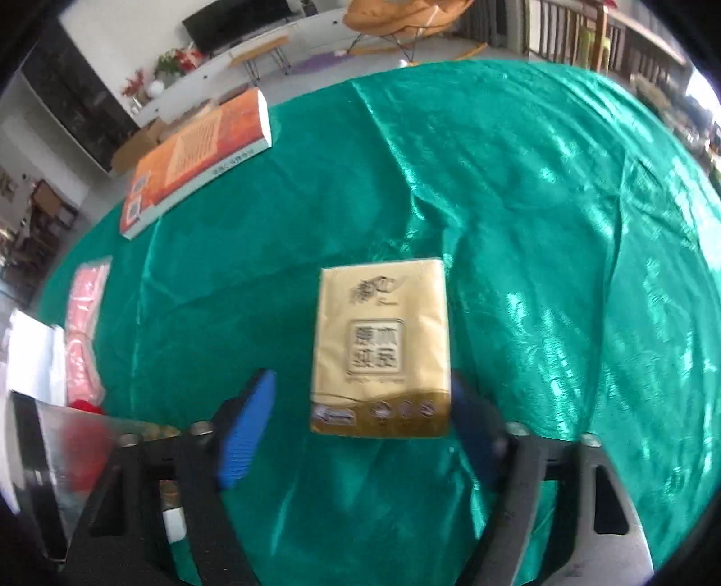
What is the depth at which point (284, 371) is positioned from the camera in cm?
13.7

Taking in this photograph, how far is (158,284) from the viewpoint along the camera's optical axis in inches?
7.53

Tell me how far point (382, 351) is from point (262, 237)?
12.6 cm

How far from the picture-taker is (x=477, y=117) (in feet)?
0.602

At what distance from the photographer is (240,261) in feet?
0.572

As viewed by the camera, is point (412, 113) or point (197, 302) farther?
point (412, 113)

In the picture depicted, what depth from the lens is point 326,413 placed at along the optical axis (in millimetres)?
92

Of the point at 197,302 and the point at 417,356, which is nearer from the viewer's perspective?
the point at 417,356

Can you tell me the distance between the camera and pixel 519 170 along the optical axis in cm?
15.3

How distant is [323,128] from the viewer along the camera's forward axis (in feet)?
0.710

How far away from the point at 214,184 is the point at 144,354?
16.5 cm

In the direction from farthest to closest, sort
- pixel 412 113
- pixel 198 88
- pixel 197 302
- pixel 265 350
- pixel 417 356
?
pixel 198 88 > pixel 412 113 > pixel 197 302 > pixel 265 350 > pixel 417 356

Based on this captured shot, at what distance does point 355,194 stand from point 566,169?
0.527 feet

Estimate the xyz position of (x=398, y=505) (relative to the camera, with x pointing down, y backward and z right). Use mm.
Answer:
(94, -99, 18)

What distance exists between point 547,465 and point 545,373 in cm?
6.0

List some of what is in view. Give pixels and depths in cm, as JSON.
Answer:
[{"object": "tissue pack", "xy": [380, 346], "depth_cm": 9.6}]

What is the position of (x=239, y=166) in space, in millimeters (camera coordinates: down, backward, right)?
(-125, -224, -112)

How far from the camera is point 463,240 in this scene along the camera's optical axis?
14.2cm
